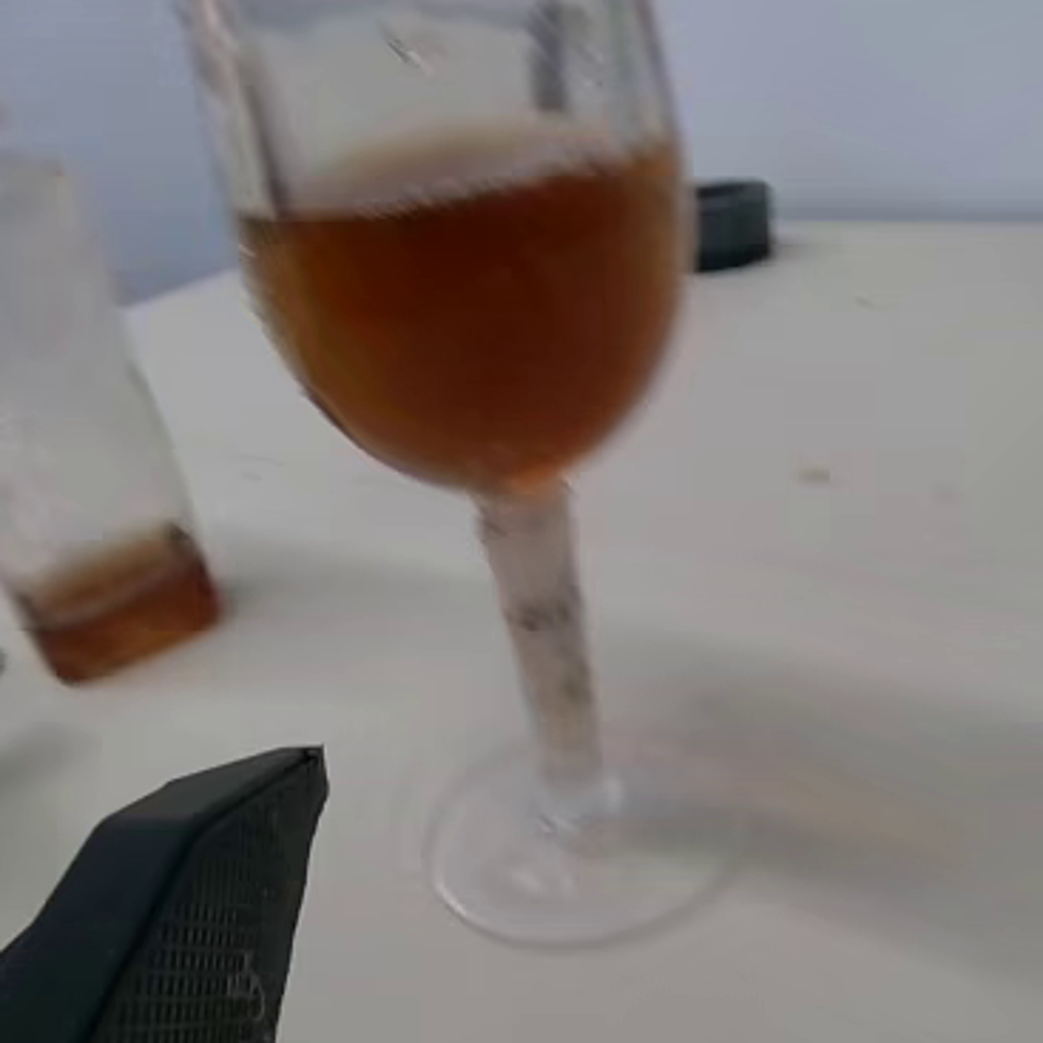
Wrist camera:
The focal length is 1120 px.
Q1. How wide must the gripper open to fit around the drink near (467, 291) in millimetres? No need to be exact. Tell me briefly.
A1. Best guess: 60 mm.

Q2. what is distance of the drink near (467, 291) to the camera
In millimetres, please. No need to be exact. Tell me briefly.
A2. About 150 mm.

